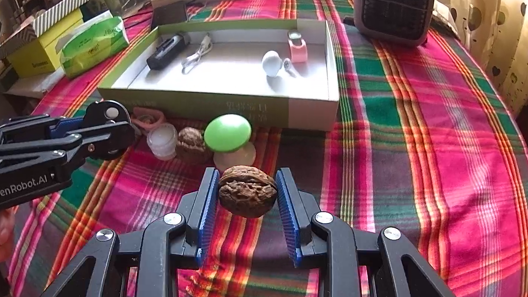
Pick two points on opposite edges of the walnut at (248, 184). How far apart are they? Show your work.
True span ≈ 2.6 cm
Opposite edges: (241, 216), (253, 166)
Span in pixels = √((253 - 241)² + (216 - 166)²) = 51 px
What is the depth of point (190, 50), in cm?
30.6
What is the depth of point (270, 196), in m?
0.106
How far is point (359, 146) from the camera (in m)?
0.168
